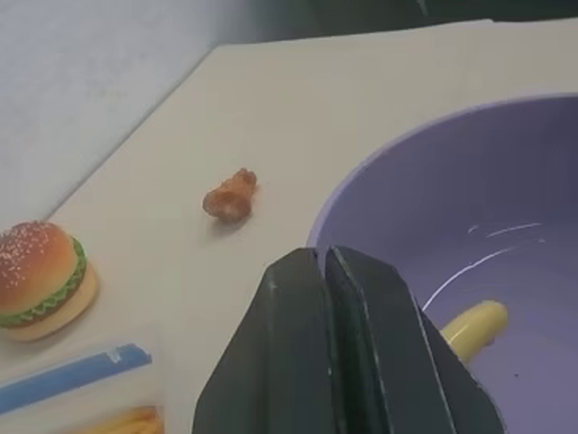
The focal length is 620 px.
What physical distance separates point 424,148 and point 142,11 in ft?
2.241

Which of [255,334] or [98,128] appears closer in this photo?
[255,334]

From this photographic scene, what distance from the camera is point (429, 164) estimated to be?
0.650ft

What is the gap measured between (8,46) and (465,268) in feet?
1.899

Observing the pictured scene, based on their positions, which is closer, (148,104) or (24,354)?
(24,354)

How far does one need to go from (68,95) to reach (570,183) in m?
0.611

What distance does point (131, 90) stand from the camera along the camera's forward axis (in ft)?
2.566

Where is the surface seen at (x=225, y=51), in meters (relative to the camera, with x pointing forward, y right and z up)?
(0.921, -0.094, 0.244)

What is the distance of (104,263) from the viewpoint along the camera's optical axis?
0.560 meters

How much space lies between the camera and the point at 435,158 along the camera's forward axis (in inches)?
7.81

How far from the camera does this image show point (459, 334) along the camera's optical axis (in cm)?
14.6

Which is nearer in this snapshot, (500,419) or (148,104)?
(500,419)

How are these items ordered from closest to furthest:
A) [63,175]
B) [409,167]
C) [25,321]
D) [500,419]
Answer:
[500,419] → [409,167] → [25,321] → [63,175]

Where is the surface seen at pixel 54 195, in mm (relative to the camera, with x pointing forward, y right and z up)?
(683, -259, 23)

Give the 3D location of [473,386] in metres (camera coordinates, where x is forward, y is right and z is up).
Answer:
(0.067, 0.020, -0.018)

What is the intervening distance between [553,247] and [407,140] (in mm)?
61

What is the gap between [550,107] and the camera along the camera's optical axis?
20.0cm

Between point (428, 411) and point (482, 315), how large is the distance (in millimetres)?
96

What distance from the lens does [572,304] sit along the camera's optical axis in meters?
0.190

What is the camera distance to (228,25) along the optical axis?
37.29 inches

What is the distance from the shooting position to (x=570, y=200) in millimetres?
206

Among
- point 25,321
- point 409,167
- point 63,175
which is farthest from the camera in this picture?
point 63,175

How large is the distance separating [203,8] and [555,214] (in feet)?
2.549
